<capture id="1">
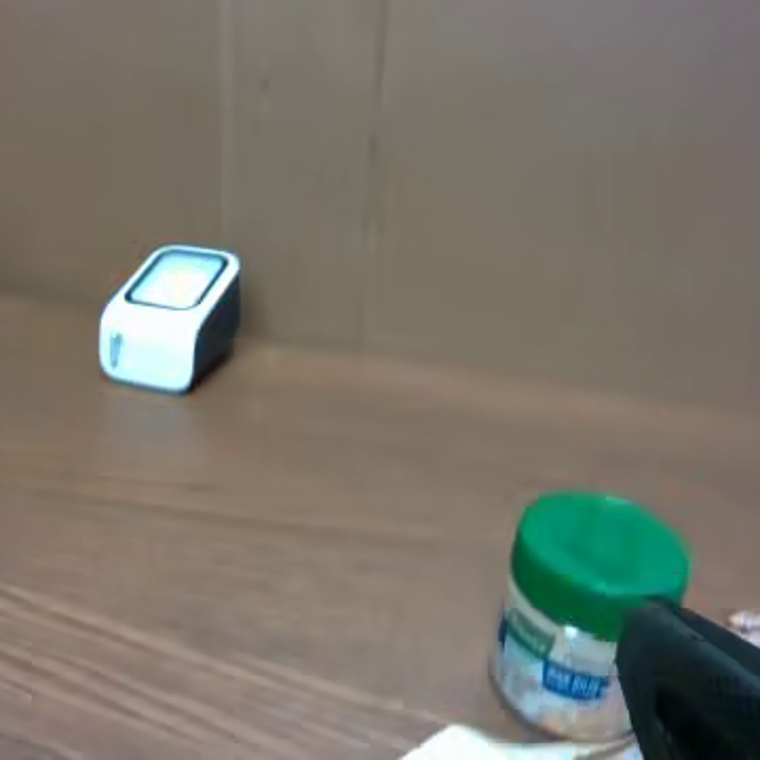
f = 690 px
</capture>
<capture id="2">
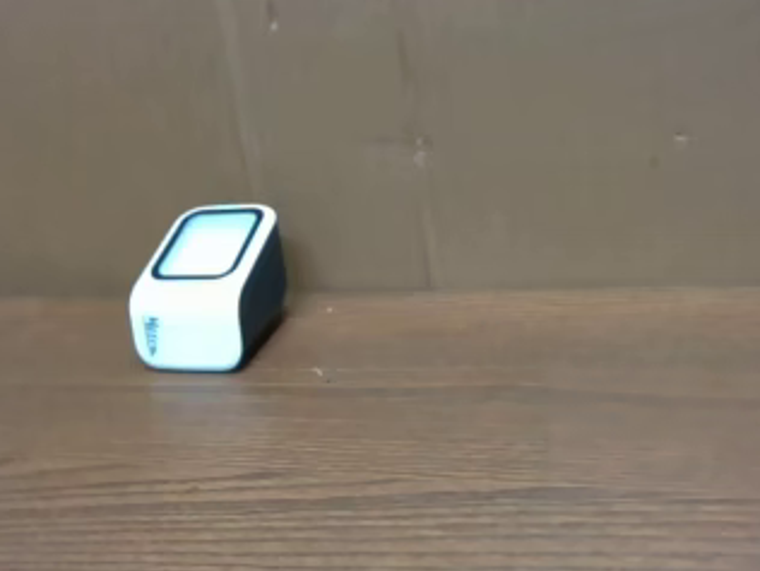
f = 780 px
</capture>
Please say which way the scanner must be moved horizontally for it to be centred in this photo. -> right
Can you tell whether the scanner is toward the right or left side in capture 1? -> left
